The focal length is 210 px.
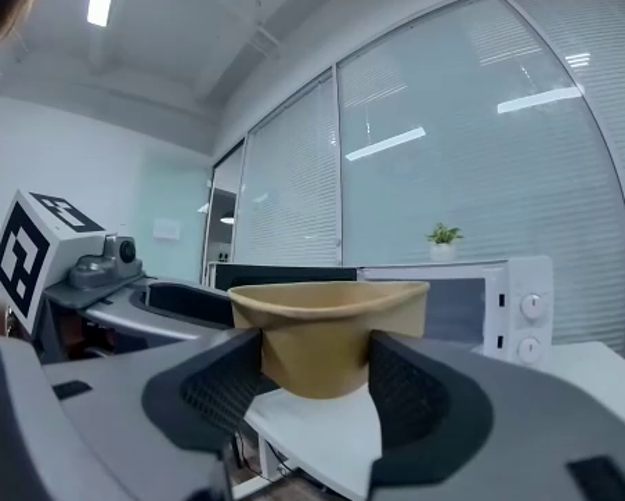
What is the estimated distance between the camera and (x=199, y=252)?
2.268 meters

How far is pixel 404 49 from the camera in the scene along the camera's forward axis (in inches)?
28.95

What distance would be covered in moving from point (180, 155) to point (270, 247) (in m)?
1.919

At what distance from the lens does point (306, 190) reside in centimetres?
114.6

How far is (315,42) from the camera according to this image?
47.74 inches

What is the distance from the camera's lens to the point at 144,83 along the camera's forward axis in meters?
1.732

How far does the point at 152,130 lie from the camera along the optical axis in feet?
6.185

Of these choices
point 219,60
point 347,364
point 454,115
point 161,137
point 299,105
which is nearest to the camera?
point 347,364

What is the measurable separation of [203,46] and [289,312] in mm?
3044

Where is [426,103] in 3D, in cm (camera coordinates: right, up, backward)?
(48.3, 60.8, -68.2)

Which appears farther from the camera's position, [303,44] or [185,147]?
[185,147]

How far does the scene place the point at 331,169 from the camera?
1024 mm

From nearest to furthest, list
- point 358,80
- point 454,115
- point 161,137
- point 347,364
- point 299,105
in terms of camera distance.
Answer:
point 347,364 < point 454,115 < point 358,80 < point 299,105 < point 161,137

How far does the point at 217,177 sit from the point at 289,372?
2708 millimetres

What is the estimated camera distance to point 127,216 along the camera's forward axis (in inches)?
68.12

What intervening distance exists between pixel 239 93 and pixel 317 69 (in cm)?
150.2

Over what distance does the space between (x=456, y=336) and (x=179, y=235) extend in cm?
252.3

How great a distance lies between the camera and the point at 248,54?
5.773 ft

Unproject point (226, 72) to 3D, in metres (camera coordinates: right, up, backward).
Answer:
(-1.110, 2.219, -1.978)

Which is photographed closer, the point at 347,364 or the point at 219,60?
the point at 347,364

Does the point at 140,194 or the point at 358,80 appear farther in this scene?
the point at 140,194

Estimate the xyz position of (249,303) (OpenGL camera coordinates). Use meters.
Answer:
(-0.037, -0.032, -0.120)

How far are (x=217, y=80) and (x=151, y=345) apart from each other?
3.098 metres
